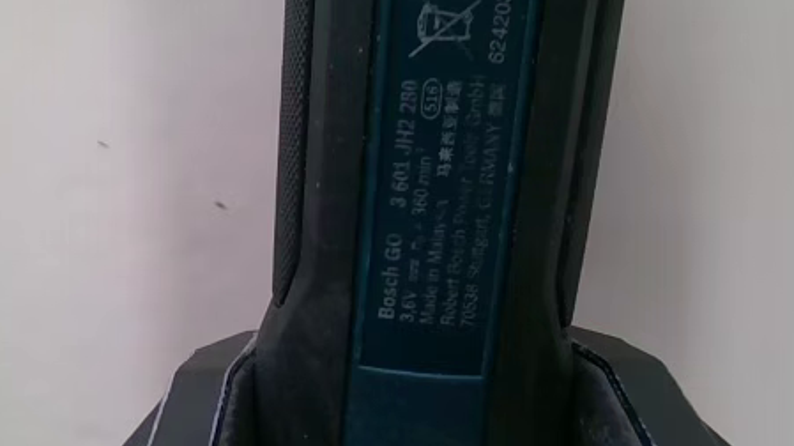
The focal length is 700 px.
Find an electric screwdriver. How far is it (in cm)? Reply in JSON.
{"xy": [455, 4], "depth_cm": 6.2}
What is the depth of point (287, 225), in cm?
7.2
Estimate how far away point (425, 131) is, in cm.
6.4
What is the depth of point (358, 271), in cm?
6.8
